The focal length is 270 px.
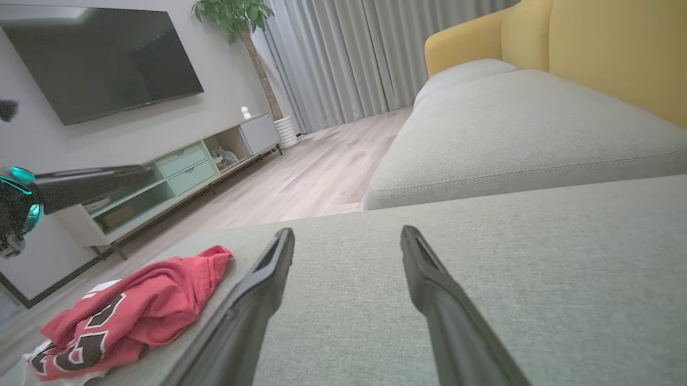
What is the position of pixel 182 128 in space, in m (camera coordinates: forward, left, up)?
(2.357, 1.453, 0.771)

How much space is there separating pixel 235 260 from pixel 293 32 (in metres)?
3.82

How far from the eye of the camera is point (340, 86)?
3451 mm

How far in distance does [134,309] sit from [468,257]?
0.31m

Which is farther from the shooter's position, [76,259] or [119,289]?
[76,259]

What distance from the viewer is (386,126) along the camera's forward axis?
263.4 centimetres

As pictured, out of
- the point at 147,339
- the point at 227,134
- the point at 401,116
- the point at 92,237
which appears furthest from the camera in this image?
the point at 401,116

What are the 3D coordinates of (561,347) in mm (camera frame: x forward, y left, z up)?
(143, -122, -75)

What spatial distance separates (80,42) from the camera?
165.4cm

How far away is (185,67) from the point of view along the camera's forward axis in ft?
7.67

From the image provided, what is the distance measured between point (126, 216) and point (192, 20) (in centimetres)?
205.3

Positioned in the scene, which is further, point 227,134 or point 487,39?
point 227,134

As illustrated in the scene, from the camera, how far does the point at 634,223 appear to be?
0.21 metres

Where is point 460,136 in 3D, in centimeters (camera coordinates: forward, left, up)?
(56.6, -25.2, 16.7)

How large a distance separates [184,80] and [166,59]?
0.647ft

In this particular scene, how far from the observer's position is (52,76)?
1.51 metres

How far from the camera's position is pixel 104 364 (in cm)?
23.2

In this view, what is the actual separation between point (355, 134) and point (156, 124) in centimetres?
176.4

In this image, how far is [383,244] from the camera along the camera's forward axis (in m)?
0.29

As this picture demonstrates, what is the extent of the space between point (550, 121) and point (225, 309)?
62.6 cm

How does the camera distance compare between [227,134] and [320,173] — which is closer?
[320,173]

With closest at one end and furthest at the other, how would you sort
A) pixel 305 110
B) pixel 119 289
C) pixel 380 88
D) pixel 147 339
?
1. pixel 147 339
2. pixel 119 289
3. pixel 380 88
4. pixel 305 110

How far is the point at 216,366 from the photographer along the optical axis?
0.06 metres
